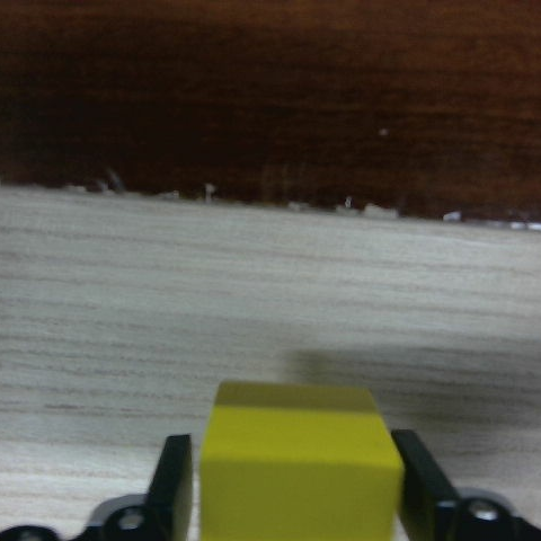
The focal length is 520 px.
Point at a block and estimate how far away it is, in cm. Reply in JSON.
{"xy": [302, 464], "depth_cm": 11.9}
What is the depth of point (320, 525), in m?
0.119
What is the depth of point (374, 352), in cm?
20.1
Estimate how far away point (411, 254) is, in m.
0.198
